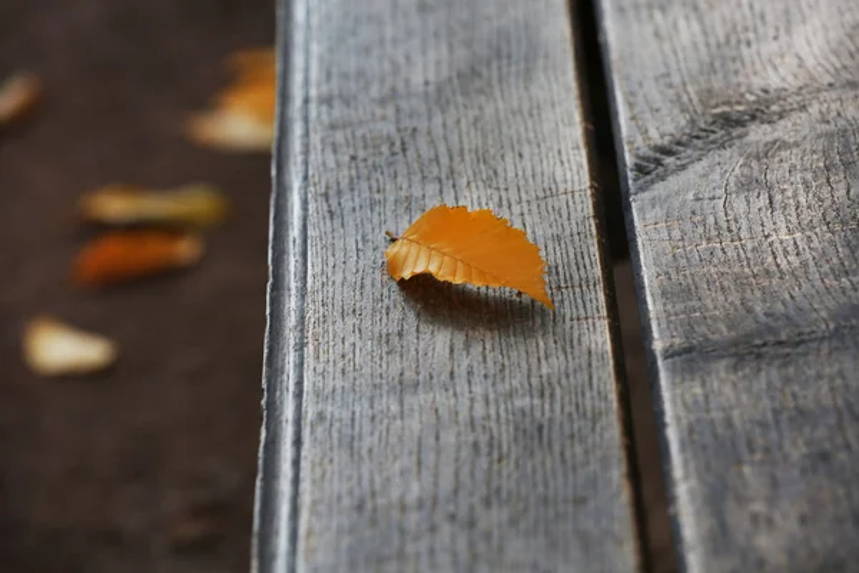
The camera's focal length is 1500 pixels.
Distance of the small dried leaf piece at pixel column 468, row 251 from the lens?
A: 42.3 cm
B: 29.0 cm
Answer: A
